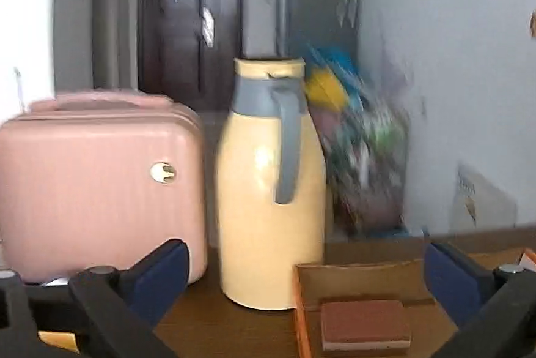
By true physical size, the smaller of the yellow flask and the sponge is the sponge.
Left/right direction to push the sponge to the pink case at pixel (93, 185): left.
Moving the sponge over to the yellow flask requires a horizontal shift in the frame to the left.
